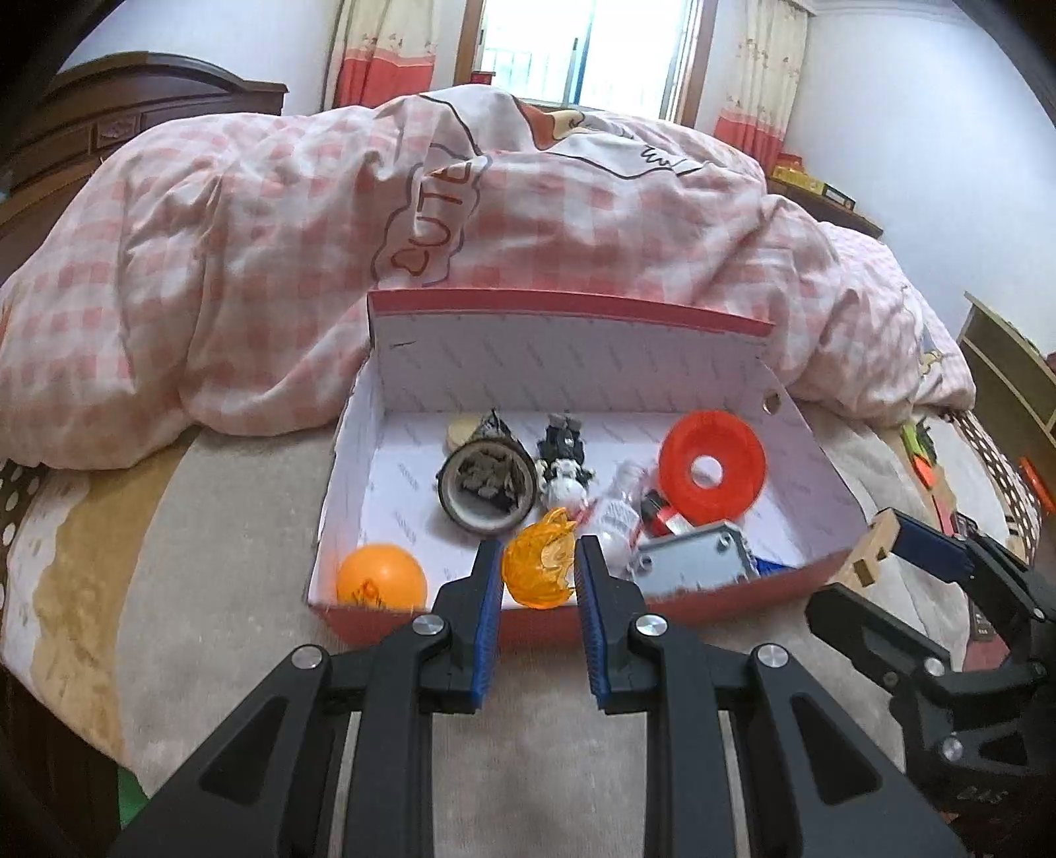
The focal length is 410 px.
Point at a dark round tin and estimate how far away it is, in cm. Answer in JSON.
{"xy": [488, 487], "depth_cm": 20.8}
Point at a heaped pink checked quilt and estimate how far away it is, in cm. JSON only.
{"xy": [264, 217], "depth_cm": 17.4}
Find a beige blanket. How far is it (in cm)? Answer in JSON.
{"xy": [218, 528], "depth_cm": 17.8}
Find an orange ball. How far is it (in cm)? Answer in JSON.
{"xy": [380, 575], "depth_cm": 14.4}
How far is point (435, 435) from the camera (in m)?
0.25
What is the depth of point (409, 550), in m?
0.19
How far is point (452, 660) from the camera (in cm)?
7.2
